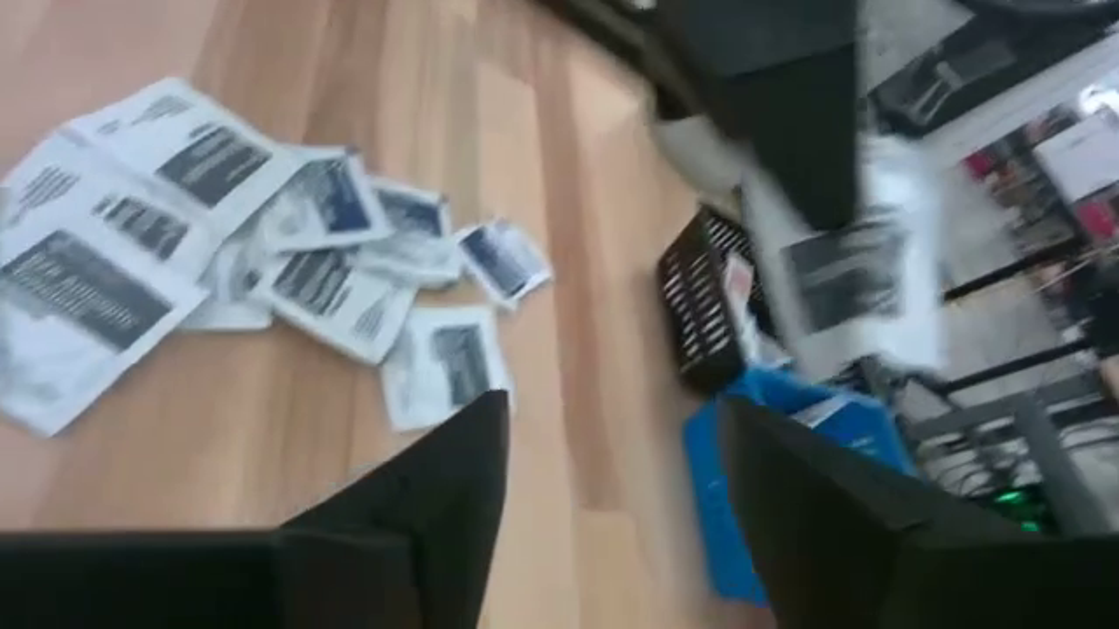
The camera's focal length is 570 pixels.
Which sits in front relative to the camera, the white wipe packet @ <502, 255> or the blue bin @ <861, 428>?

white wipe packet

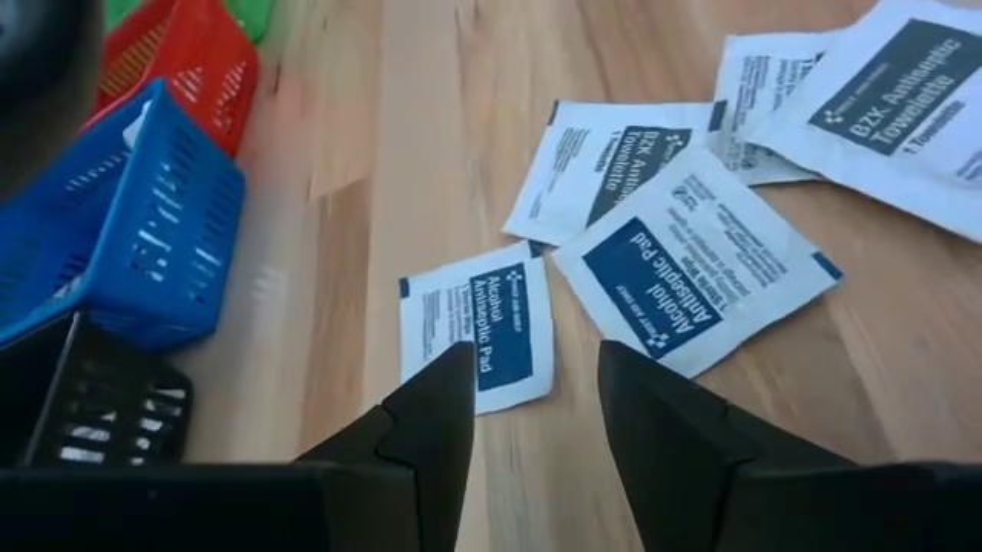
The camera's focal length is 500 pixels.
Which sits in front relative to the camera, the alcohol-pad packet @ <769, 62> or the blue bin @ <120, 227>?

alcohol-pad packet

